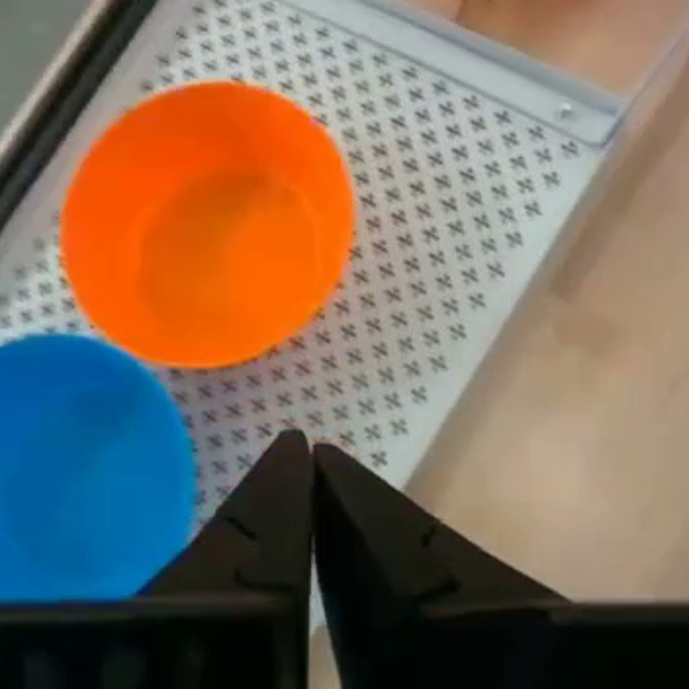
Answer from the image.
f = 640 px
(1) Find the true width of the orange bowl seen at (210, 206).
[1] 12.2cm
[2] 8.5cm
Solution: 1
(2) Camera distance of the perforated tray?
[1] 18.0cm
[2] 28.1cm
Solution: 2
